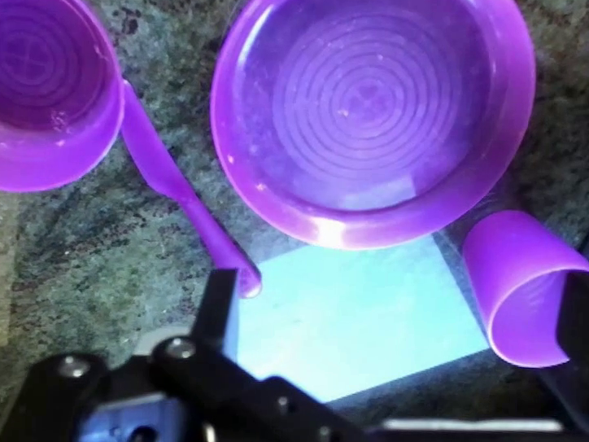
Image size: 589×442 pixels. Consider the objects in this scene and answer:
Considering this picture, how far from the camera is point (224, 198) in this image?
0.388m

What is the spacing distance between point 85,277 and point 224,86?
17.4 centimetres

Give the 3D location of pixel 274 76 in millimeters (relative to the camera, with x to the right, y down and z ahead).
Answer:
(-12, -83, 346)

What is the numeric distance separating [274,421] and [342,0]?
28.5 centimetres

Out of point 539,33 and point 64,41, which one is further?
point 539,33

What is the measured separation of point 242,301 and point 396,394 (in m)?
0.163

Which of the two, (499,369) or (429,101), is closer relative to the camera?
(429,101)

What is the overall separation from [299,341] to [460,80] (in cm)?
22.3

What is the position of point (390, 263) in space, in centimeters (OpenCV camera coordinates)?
(6.8, 3.0, 42.5)

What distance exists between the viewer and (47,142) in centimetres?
34.8

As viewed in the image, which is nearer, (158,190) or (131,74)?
(131,74)

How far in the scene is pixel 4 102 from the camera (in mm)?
342

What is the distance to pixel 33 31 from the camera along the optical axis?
32.2cm

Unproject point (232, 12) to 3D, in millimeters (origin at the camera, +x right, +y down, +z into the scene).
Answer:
(-34, -114, 329)

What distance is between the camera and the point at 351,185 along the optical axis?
0.387m

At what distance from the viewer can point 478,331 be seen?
18.35 inches

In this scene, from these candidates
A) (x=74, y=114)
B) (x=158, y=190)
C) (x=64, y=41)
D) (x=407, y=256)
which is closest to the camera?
(x=64, y=41)

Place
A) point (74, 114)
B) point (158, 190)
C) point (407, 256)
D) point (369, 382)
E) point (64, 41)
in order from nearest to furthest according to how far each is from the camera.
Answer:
1. point (64, 41)
2. point (74, 114)
3. point (158, 190)
4. point (407, 256)
5. point (369, 382)

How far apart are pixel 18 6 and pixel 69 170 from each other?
0.294 feet

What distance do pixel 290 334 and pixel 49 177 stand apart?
214 millimetres

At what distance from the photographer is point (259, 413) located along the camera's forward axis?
88mm

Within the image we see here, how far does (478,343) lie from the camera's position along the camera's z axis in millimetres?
472

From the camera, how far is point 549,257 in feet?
1.131
